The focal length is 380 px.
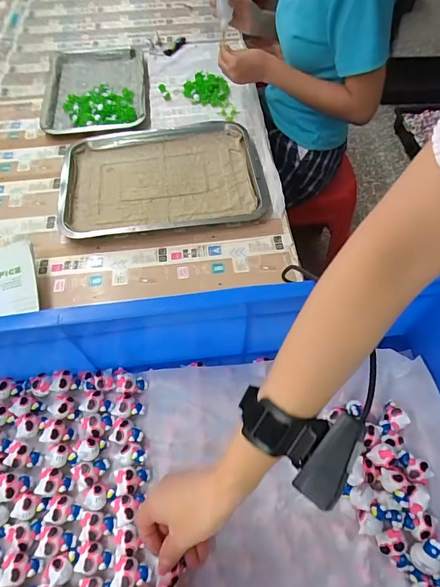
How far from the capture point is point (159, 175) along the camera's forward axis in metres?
0.737

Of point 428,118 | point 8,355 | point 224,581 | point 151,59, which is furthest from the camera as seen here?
point 428,118

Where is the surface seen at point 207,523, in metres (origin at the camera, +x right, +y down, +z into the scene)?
(-0.010, 0.182, 0.300)

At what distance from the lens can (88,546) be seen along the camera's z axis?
36.7 centimetres

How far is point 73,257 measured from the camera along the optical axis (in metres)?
0.623

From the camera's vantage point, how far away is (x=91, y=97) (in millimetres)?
841

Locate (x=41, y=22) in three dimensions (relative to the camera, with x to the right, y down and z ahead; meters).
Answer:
(-0.524, -0.798, 1.118)

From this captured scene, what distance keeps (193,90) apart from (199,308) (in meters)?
0.691

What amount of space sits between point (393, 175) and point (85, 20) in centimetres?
147.3

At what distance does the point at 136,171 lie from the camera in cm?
74.3

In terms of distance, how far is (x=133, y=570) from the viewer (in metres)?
0.351

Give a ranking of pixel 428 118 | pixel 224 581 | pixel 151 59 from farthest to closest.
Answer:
pixel 428 118 → pixel 151 59 → pixel 224 581

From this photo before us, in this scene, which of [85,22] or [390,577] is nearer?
[390,577]

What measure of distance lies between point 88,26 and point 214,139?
648mm

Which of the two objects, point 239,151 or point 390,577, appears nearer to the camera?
point 390,577

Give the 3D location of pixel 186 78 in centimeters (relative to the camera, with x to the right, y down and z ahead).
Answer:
(-8.1, -51.8, 91.4)

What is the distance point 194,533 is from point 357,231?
26.4 centimetres

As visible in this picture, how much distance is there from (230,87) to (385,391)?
0.753 meters

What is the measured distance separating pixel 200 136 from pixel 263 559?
72.0 centimetres

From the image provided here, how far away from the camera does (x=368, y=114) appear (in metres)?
0.783

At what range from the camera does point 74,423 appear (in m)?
0.428

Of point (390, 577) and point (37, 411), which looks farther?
point (37, 411)

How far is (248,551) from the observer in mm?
371
